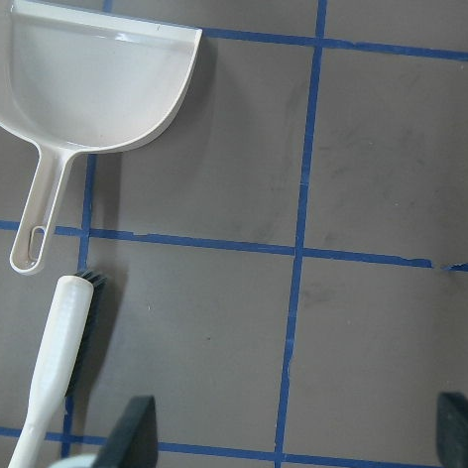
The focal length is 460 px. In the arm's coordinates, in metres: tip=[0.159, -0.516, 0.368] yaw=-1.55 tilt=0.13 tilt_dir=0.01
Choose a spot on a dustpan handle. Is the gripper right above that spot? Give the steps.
Dustpan handle: at (36, 228)
Spot straight below the gripper: (271, 302)
Gap right in the image ≈ -0.233 m
Gap up in the image ≈ 0.085 m
Image right, in the arm's axes = (cos(yaw), sin(yaw)) = (cos(-1.55), sin(-1.55)) = (0.021, -1.000)
Image up, in the arm's axes = (-sin(yaw), cos(yaw)) = (1.000, 0.021)
Move = gap right * image right + gap up * image up = -0.233 * (0.021, -1.000) + 0.085 * (1.000, 0.021) = (0.080, 0.235) m
Target = tip + move = (0.159, -0.516) + (0.080, 0.235) = (0.239, -0.281) m
Distance to move = sqrt(0.080^2 + 0.235^2) = 0.248 m
Lined up (within 0.02 m)? 0.248 >= 0.02, so no
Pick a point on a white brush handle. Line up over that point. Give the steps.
White brush handle: at (73, 292)
Spot straight below the gripper: (271, 302)
Gap right in the image ≈ -0.202 m
Gap up in the image ≈ 0.020 m
Image right, in the arm's axes = (cos(yaw), sin(yaw)) = (cos(-1.55), sin(-1.55)) = (0.021, -1.000)
Image up, in the arm's axes = (-sin(yaw), cos(yaw)) = (1.000, 0.021)
Move = gap right * image right + gap up * image up = -0.202 * (0.021, -1.000) + 0.020 * (1.000, 0.021) = (0.016, 0.202) m
Target = tip + move = (0.159, -0.516) + (0.016, 0.202) = (0.175, -0.314) m
Distance to move = sqrt(0.016^2 + 0.202^2) = 0.203 m
Already lined up (within 0.02 m)? 0.203 >= 0.02, so no
